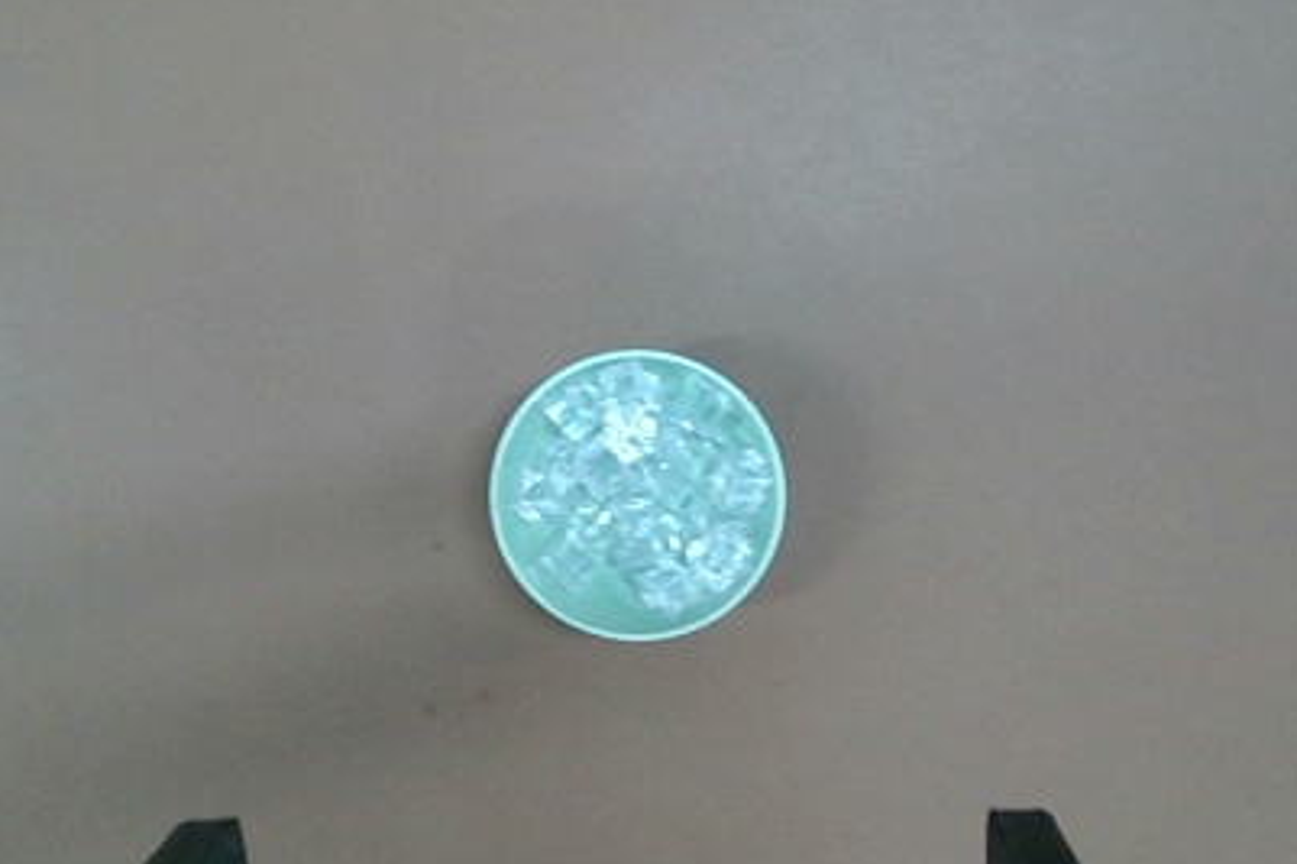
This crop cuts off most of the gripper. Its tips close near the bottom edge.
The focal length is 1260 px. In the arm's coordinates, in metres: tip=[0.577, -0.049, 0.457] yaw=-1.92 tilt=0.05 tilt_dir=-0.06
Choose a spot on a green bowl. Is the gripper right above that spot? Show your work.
Green bowl: at (606, 609)
Where the gripper would land: (683, 443)
Gap right in the image ≈ -0.037 m
Gap up in the image ≈ -0.079 m
Image right, in the arm's axes = (cos(yaw), sin(yaw)) = (cos(-1.92), sin(-1.92)) = (-0.342, -0.940)
Image up, in the arm's axes = (-sin(yaw), cos(yaw)) = (0.940, -0.342)
Move = gap right × image right + gap up × image up = -0.037 × (-0.342, -0.940) + (-0.079) × (0.940, -0.342) = (-0.062, 0.062) m
Goal = tip + move = (0.577, -0.049) + (-0.062, 0.062) = (0.515, 0.013) m
Length of the move = √((-0.062)² + 0.062²) = 0.088 m
Lined up (within 0.02 m)? 0.088 ≥ 0.02, so no
